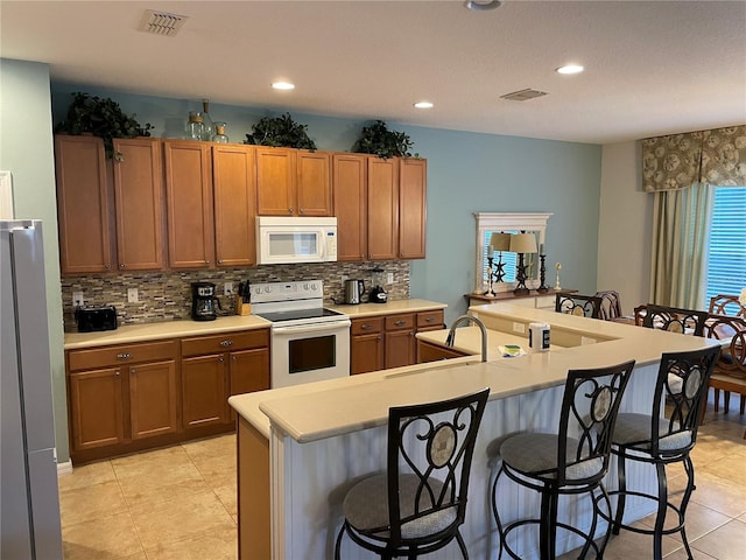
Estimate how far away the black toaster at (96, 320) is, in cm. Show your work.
Edge pixels: (74, 319), (117, 318)
True span ≈ 31.0 cm
Apparent span = √((117 - 74)² + (319 - 318)²) = 43 px
Focal length ≈ 550 px
Depth = focal length · true span / apparent span = 550 · 31.0 / 43 = 396.5 cm
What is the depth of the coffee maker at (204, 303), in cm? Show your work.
Edge pixels: (204, 281), (204, 321)
True span ≈ 31.3 cm
Apparent span = 321 - 281 = 40 px
Depth = focal length · true span / apparent span = 550 · 31.3 / 40 = 430.4 cm
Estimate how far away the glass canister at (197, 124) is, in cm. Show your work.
Edge pixels: (196, 112), (196, 140)
True span ≈ 21.7 cm
Apparent span = 140 - 112 = 28 px
Depth = focal length · true span / apparent span = 550 · 21.7 / 28 = 426.2 cm
